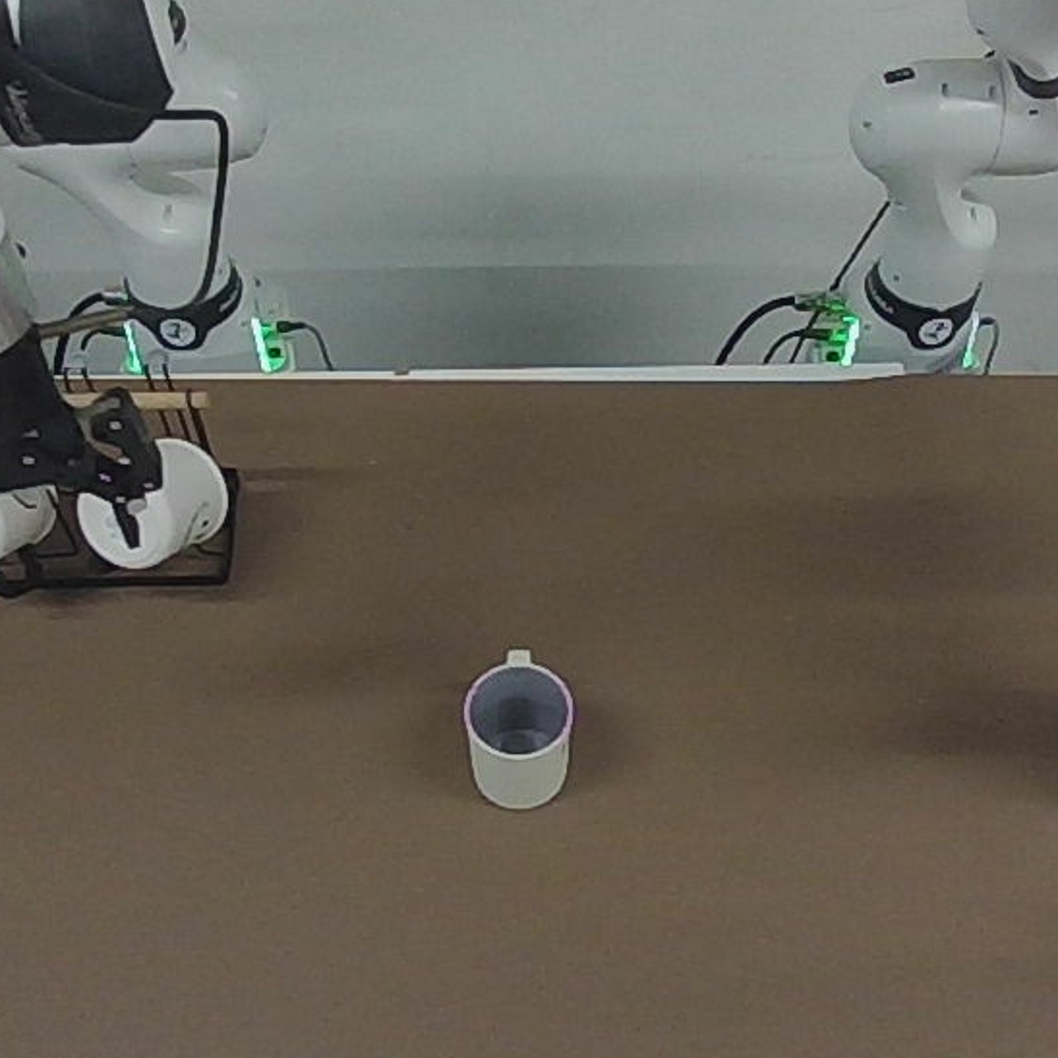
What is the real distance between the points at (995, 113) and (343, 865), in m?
0.897
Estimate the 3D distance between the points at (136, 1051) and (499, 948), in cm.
26.7
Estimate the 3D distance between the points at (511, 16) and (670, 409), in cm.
68.2
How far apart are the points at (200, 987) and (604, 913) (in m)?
0.303
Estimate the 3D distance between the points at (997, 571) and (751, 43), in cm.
90.1
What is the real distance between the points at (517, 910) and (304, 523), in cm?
43.7
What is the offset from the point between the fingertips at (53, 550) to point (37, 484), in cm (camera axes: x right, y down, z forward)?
1.4, -3.4, -5.3
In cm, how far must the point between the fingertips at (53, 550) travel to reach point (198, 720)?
30.9
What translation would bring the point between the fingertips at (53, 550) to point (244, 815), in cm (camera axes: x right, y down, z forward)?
5.5, 20.1, 23.0
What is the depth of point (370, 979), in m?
0.876
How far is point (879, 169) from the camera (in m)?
1.149
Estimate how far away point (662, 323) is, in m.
2.005
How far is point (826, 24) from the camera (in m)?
1.590
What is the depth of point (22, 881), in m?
0.915
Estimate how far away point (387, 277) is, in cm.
189.9
